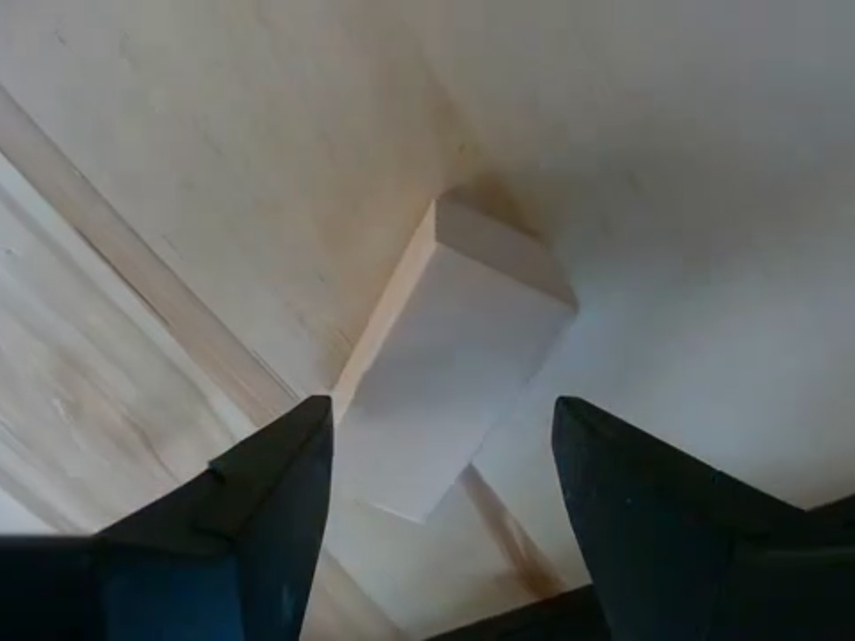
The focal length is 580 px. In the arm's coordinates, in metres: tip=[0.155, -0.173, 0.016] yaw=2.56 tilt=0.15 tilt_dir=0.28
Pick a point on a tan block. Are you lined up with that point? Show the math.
Tan block: at (449, 385)
Where the gripper would land: (456, 395)
Gap right in the picture ≈ -0.001 m
Gap up in the picture ≈ 0.002 m
Picture right, in the arm's axes = (cos(yaw), sin(yaw)) = (cos(2.56), sin(2.56)) = (-0.836, 0.549)
Picture up, in the arm's axes = (-sin(yaw), cos(yaw)) = (-0.549, -0.836)
Move = gap right * picture right + gap up * picture up = -0.001 * (-0.836, 0.549) + 0.002 * (-0.549, -0.836) = (0.000, -0.002) m
Target = tip + move = (0.155, -0.173) + (0.000, -0.002) = (0.155, -0.175) m
Distance to move = sqrt(0.000^2 + (-0.002)^2) = 0.002 m
Lined up (within 0.02 m)? 0.002 < 0.02, so yes
